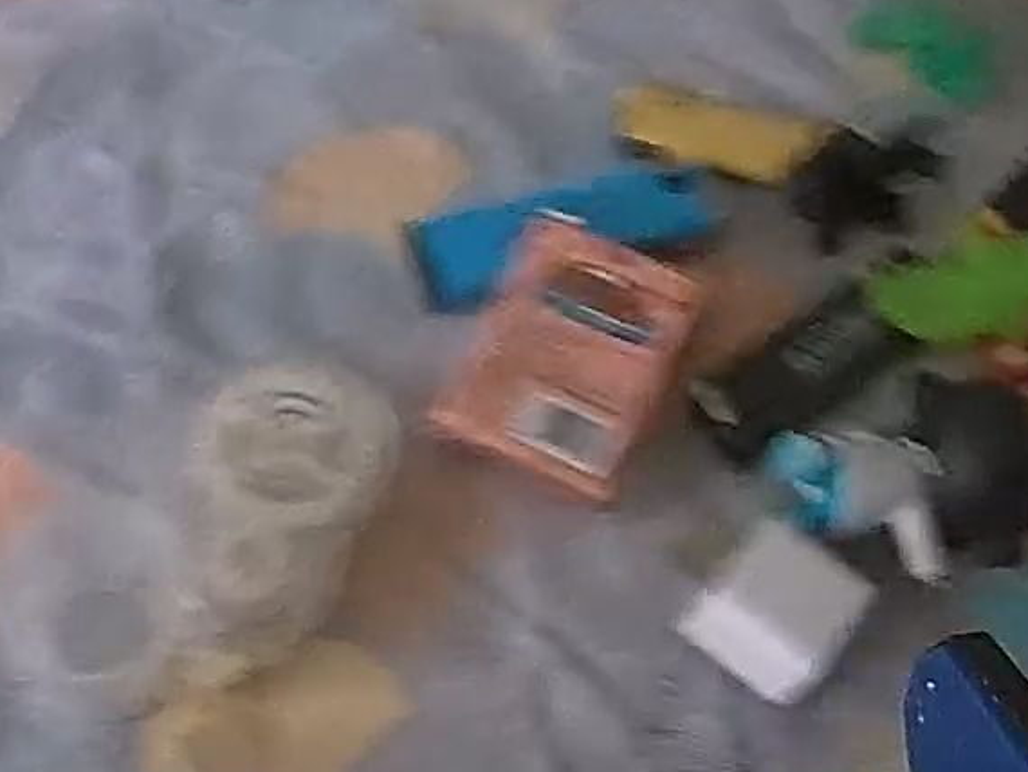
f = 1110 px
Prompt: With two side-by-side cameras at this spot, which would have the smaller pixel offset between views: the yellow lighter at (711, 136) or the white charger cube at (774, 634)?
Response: the yellow lighter

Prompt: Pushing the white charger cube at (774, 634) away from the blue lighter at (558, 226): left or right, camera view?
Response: right

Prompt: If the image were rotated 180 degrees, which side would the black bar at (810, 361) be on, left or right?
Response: left

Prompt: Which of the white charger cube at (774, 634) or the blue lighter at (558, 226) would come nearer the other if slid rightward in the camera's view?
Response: the blue lighter

